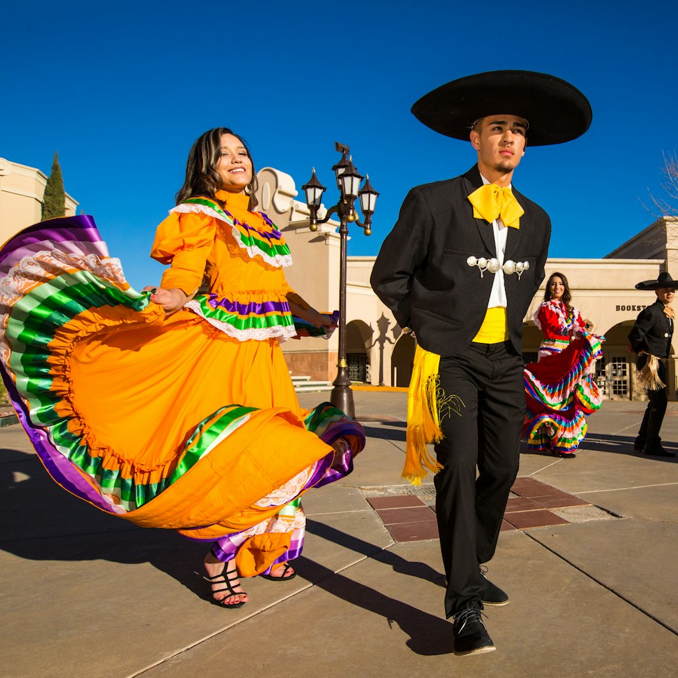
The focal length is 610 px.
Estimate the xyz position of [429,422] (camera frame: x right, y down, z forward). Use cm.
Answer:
(36, 34, 243)

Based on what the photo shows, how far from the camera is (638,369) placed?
696 centimetres

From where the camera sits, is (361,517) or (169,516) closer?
(169,516)

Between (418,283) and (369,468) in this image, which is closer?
(418,283)

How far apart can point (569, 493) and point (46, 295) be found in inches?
150

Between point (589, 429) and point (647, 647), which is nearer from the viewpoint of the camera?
point (647, 647)

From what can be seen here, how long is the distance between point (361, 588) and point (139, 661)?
1.02 metres

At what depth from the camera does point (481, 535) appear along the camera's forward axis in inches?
104

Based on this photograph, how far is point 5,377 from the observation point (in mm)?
2469

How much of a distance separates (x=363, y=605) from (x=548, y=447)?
182 inches

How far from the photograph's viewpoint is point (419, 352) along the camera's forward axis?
257cm

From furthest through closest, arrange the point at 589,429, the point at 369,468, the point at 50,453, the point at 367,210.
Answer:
1. the point at 367,210
2. the point at 589,429
3. the point at 369,468
4. the point at 50,453

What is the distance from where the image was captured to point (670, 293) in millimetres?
6906

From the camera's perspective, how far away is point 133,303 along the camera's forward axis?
2424 millimetres

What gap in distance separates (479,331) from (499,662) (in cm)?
123

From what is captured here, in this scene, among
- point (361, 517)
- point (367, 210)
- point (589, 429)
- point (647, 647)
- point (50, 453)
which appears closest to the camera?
point (647, 647)

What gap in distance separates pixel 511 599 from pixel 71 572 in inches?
85.1

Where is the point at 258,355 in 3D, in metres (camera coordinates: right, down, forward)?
(-0.39, 0.08, 2.94)

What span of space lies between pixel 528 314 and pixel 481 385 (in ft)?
74.0

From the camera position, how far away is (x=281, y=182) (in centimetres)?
2223

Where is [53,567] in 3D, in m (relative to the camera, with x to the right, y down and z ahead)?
(-1.49, 1.19, 3.17)

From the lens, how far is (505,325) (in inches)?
103

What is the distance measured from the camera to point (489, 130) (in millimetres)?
2676
